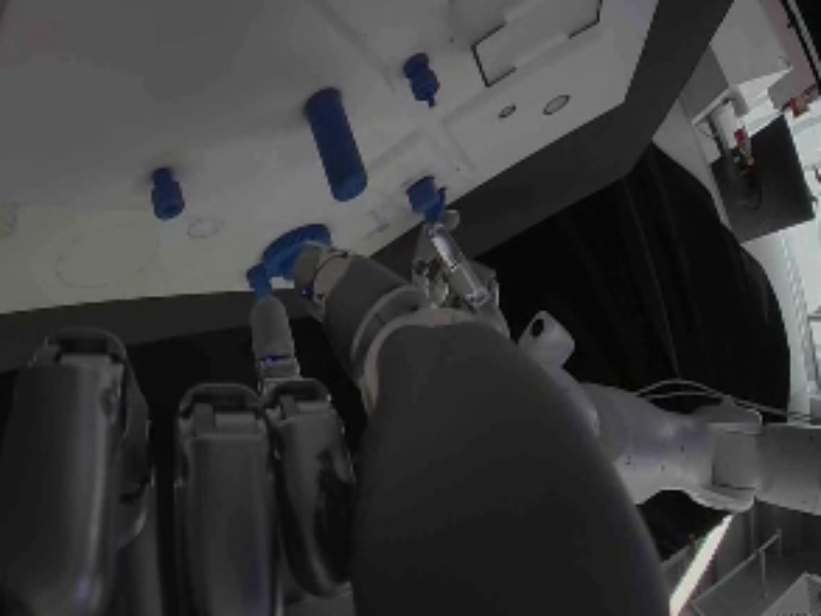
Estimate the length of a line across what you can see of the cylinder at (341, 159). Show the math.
Physical span ~ 3.9 cm
Edge pixels: (320, 94), (354, 197)
Span in pixels = sqrt((354 - 320)**2 + (197 - 94)**2) = 108 px
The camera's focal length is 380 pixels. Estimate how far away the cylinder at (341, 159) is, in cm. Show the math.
Distance from the camera = focal length * physical span / span in pixels = 380 * 3.9 / 108 = 13.7 cm
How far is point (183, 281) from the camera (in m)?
0.269
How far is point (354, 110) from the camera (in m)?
0.162
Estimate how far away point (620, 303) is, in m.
1.304
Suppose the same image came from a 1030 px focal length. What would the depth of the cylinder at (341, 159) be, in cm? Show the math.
Distance from the camera = focal length * physical span / span in pixels = 1030 * 3.9 / 108 = 37.2 cm
